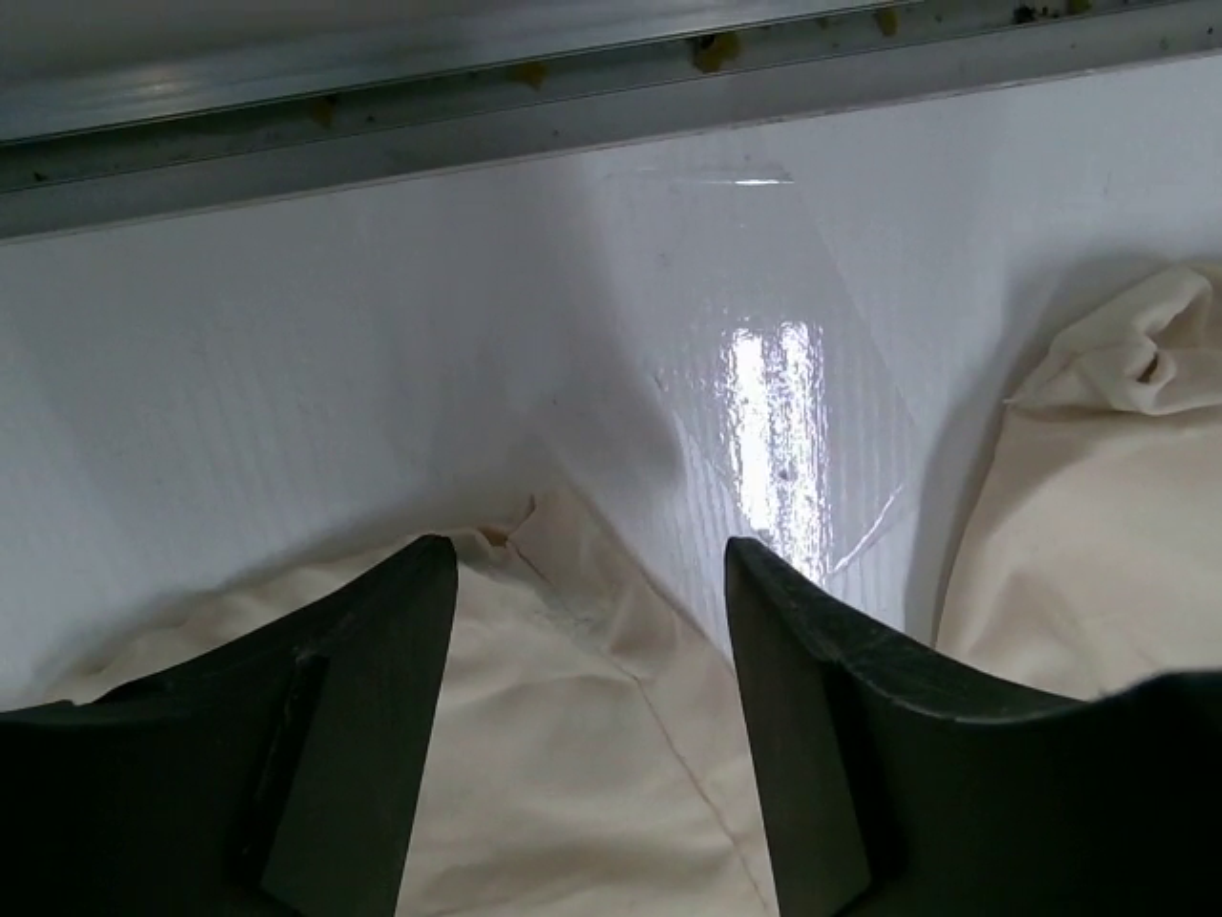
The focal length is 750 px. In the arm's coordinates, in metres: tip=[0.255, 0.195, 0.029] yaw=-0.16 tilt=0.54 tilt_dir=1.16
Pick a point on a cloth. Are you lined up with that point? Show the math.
Cloth: pixel (587, 788)
Going straight down, the gripper lands at: (578, 514)
Error right in the image ≈ 0.001 m
Error up in the image ≈ -0.080 m
Image right, in the arm's axes = (cos(yaw), sin(yaw)) = (cos(-0.16), sin(-0.16)) = (0.987, -0.159)
Image up, in the arm's axes = (-sin(yaw), cos(yaw)) = (0.159, 0.987)
Move = error right × image right + error up × image up = 0.001 × (0.987, -0.159) + (-0.080) × (0.159, 0.987) = (-0.012, -0.079) m
New position = tip + move = (0.255, 0.195) + (-0.012, -0.079) = (0.243, 0.116) m
Distance to move = √((-0.012)² + (-0.079)²) = 0.080 m
Lined up (within 0.02 m)? 0.080 ≥ 0.02, so no
